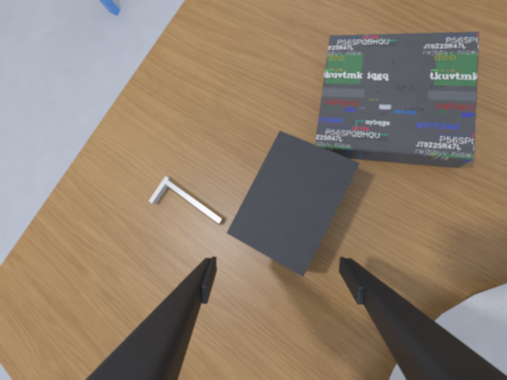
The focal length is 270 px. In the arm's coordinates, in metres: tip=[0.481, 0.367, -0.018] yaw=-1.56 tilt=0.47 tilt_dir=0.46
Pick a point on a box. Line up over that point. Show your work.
Box: pixel (401, 97)
Spot straight below the gripper: (282, 261)
Offset right in the picture ≈ 0.076 m
Offset up in the picture ≈ 0.101 m
Picture right, in the arm's axes = (cos(yaw), sin(yaw)) = (cos(-1.56), sin(-1.56)) = (0.011, -1.000)
Picture up, in the arm's axes = (-sin(yaw), cos(yaw)) = (1.000, 0.011)
Move = offset right × picture right + offset up × picture up = 0.076 × (0.011, -1.000) + 0.101 × (1.000, 0.011) = (0.102, -0.075) m
Target = tip + move = (0.481, 0.367) + (0.102, -0.075) = (0.583, 0.292) m
Length of the move = √(0.102² + (-0.075)²) = 0.127 m
Lined up before the move (within 0.02 m)? 0.127 ≥ 0.02, so no
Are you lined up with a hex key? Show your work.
Hex key: pixel (187, 198)
Spot straight below the gripper: (282, 261)
Offset right in the picture ≈ -0.077 m
Offset up in the picture ≈ 0.045 m
Picture right, in the arm's axes = (cos(yaw), sin(yaw)) = (cos(-1.56), sin(-1.56)) = (0.011, -1.000)
Picture up, in the arm's axes = (-sin(yaw), cos(yaw)) = (1.000, 0.011)
Move = offset right × picture right + offset up × picture up = -0.077 × (0.011, -1.000) + 0.045 × (1.000, 0.011) = (0.044, 0.077) m
Target = tip + move = (0.481, 0.367) + (0.044, 0.077) = (0.525, 0.444) m
Length of the move = √(0.044² + 0.077²) = 0.089 m
Lined up (within 0.02 m)? 0.089 ≥ 0.02, so no
